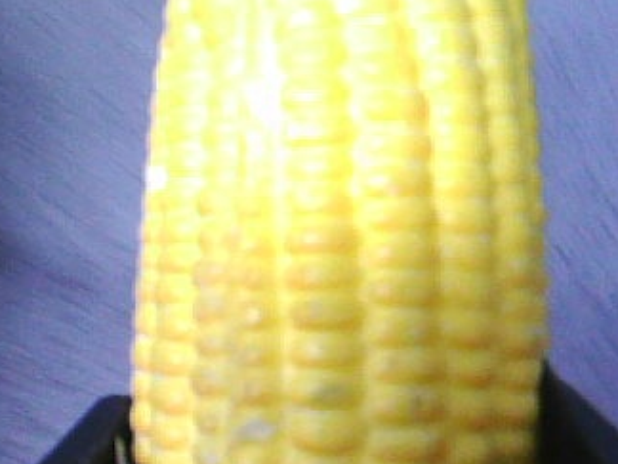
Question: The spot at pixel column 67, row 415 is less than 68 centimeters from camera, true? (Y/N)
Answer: Y.

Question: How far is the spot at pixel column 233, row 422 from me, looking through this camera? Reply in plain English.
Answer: The spot at pixel column 233, row 422 has a depth from the camera of 9.1 centimeters.

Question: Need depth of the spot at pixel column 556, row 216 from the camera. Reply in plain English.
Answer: The picture puts the spot at pixel column 556, row 216 at a depth of 31.3 centimeters.

